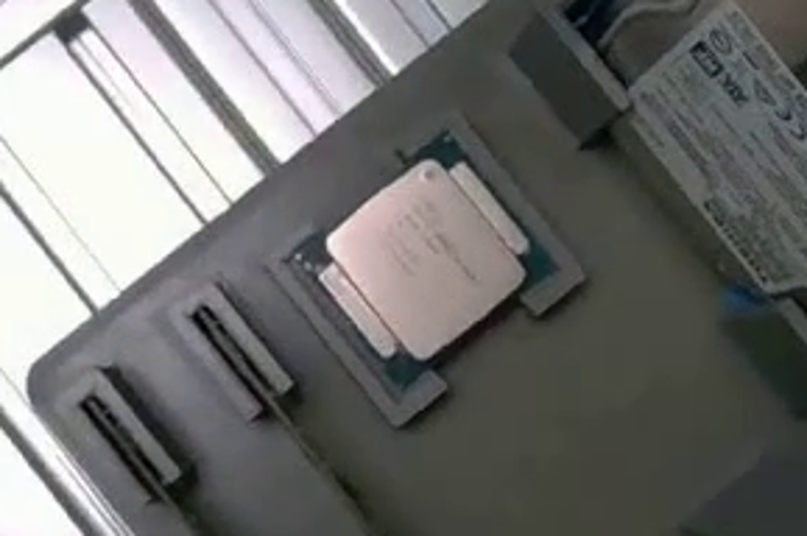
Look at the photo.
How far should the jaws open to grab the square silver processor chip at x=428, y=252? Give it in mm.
Approximately 48mm.
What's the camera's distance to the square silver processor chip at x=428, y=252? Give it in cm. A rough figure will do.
About 29cm.
